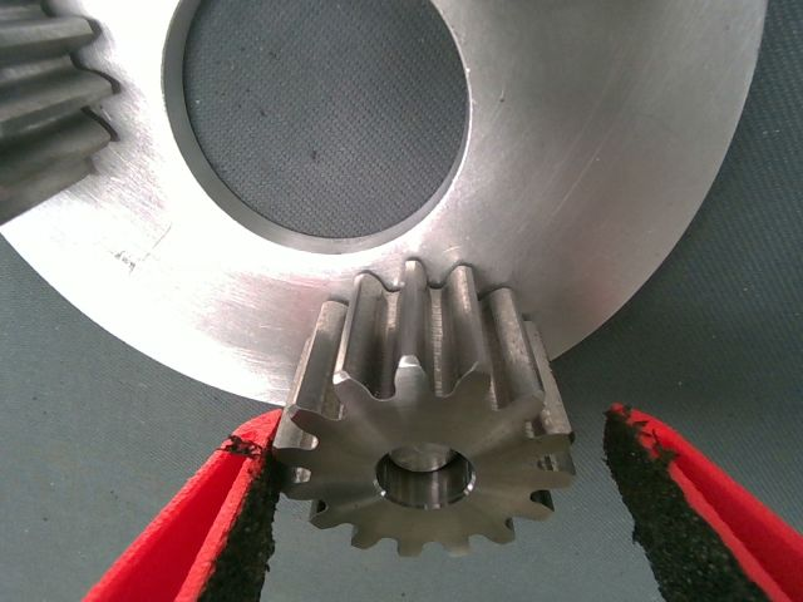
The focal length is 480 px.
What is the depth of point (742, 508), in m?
0.066
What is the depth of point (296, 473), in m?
0.081
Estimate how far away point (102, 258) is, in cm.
9.4
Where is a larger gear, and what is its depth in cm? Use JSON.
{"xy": [427, 414], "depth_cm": 7.2}
